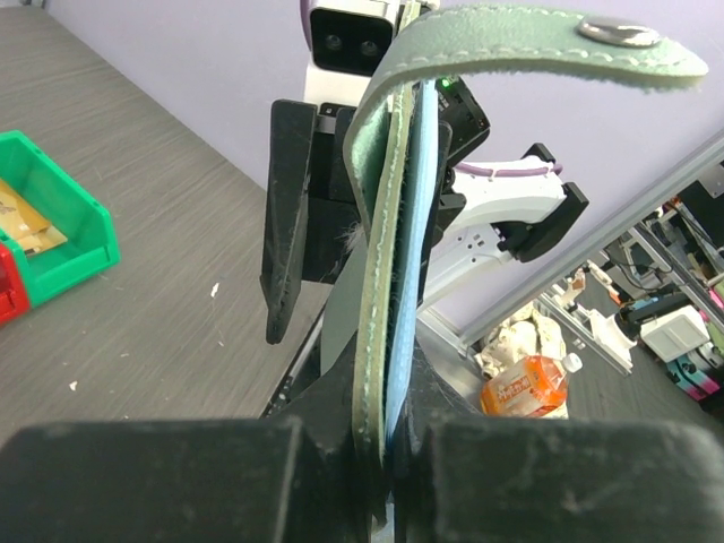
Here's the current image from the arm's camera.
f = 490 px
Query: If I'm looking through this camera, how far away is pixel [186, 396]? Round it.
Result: Measured from the camera, pixel [186, 396] is 23 inches away.
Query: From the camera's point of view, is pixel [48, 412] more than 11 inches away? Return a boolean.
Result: True
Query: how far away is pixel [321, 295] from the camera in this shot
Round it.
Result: In camera coordinates, pixel [321, 295] has a depth of 34 inches.
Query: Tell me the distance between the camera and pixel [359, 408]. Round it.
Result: Looking through the camera, pixel [359, 408] is about 3 inches away.
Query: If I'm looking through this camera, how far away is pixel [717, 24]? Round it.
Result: Pixel [717, 24] appears at a camera distance of 26 inches.
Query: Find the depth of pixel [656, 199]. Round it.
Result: In this image, the depth of pixel [656, 199] is roughly 30 inches.
